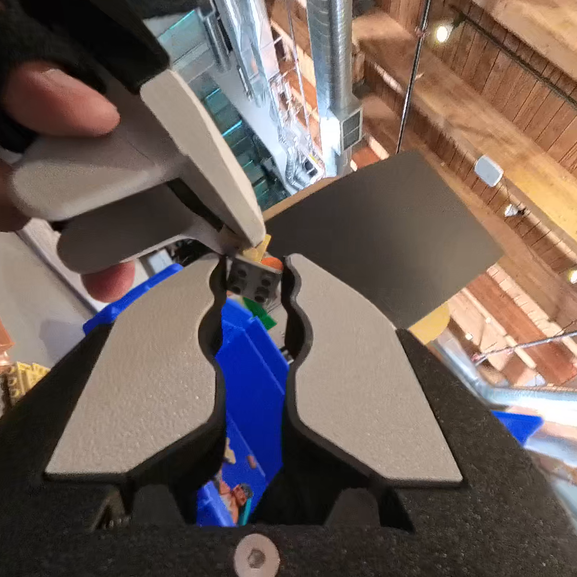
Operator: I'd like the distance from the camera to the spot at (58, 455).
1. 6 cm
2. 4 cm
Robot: 1. 6 cm
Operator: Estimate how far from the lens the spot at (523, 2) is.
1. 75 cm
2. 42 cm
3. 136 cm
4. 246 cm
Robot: 4. 246 cm
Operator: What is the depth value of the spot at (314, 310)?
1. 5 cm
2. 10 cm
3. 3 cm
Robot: 2. 10 cm
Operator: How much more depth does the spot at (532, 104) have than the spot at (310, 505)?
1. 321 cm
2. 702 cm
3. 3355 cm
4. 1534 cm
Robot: 1. 321 cm
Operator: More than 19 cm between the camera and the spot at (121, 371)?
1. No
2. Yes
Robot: 1. No
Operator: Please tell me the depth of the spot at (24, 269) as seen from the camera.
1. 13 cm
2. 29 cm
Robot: 2. 29 cm
